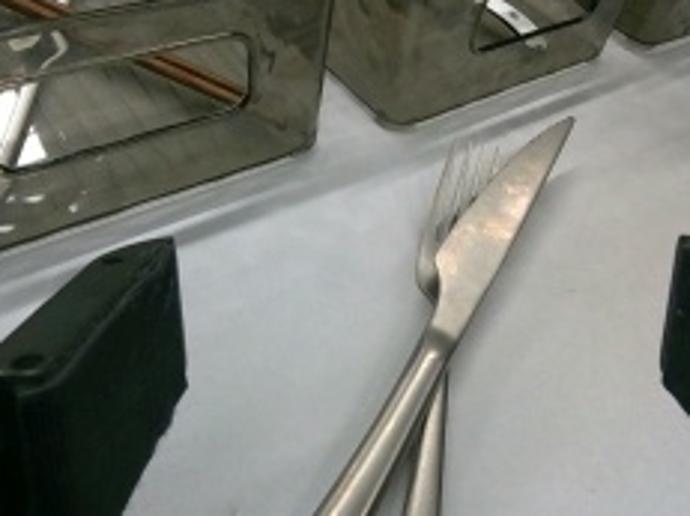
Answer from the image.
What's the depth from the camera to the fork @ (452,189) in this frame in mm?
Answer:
about 259 mm
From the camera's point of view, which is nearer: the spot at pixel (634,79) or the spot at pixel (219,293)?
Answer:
the spot at pixel (219,293)
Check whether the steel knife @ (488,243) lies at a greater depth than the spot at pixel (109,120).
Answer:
no
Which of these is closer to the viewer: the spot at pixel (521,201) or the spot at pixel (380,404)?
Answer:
the spot at pixel (380,404)
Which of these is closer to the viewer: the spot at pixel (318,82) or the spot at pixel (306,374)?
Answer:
the spot at pixel (306,374)
